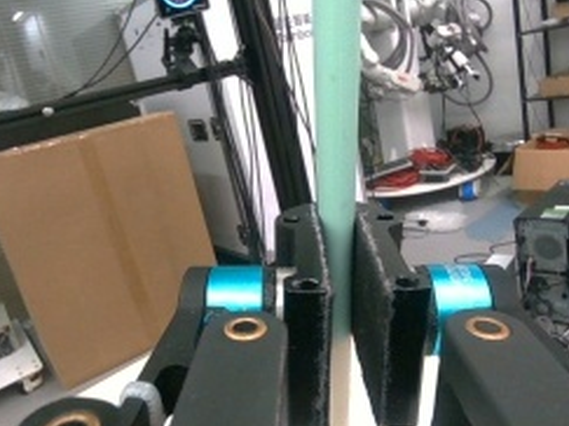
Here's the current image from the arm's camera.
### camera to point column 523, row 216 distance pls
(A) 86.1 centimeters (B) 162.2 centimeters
B

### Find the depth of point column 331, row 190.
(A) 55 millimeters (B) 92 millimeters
B

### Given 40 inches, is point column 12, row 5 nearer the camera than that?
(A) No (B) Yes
A

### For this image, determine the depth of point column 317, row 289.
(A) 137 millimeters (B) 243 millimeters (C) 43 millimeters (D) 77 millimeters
D

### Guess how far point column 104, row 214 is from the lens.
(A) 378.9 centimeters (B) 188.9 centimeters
B

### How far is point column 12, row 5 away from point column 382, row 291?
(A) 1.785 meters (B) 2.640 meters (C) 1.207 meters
B

